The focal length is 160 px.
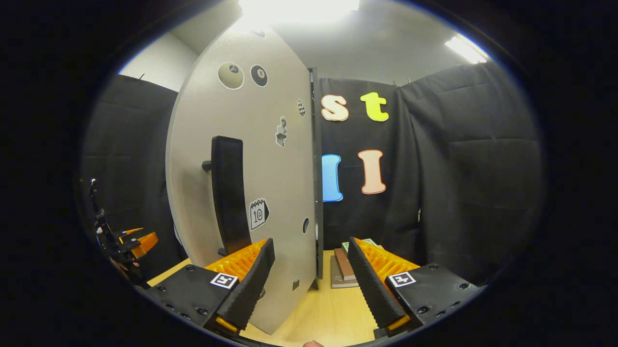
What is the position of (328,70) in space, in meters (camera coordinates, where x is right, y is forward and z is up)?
(0.140, 0.926, 0.947)

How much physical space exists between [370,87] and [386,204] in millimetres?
900

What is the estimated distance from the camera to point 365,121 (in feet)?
2.758

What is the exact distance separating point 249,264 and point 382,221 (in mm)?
902

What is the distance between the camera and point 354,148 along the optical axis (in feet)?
2.736

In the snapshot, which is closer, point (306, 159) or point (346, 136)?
point (306, 159)

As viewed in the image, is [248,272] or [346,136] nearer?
[248,272]

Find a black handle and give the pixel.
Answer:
[229,193]

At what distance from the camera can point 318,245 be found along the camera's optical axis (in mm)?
419

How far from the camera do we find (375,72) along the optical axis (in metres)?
0.896

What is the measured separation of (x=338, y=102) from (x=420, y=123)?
53.7 centimetres

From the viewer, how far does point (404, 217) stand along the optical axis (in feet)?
2.472

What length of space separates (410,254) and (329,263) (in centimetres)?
52.9

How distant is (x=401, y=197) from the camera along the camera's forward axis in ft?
2.554

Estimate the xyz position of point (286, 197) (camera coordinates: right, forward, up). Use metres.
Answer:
(-0.043, 0.277, -0.042)

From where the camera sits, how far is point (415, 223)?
27.91 inches

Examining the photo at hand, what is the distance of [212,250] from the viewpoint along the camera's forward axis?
0.123 meters

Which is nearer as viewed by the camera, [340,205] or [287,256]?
[287,256]
